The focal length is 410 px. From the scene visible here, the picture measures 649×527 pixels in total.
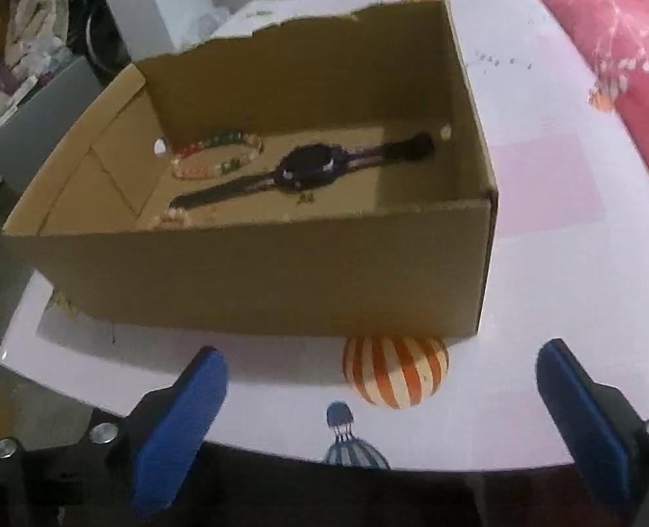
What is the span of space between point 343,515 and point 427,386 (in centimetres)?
8.4

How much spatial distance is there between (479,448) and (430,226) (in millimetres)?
121

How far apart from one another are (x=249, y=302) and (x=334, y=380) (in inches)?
2.54

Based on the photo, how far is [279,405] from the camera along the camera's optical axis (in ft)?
0.73

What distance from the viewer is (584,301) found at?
19.4 centimetres

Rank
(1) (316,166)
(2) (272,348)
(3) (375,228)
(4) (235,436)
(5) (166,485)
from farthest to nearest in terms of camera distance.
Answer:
1. (1) (316,166)
2. (2) (272,348)
3. (4) (235,436)
4. (3) (375,228)
5. (5) (166,485)

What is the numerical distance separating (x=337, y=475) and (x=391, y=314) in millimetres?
92

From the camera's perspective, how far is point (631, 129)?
10.05 inches

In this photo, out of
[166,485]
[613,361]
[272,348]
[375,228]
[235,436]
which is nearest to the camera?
[166,485]

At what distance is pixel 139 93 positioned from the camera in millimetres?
342

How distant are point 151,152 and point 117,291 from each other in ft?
0.63

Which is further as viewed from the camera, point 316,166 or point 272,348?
point 316,166

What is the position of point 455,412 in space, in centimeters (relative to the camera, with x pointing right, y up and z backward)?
(6.6, -7.9, -19.3)

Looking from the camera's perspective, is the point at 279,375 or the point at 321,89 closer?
the point at 279,375

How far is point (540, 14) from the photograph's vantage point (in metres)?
0.41

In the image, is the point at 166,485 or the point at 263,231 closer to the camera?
the point at 166,485

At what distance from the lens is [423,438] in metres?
0.19

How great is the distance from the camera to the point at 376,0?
57.8cm

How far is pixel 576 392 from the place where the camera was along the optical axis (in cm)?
7.8

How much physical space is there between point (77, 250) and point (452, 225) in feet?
0.64

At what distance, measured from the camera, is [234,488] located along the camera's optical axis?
0.20 meters

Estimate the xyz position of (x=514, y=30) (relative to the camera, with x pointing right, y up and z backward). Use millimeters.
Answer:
(224, 285, -393)

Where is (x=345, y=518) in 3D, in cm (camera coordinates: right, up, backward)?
(0.6, -13.2, -17.8)
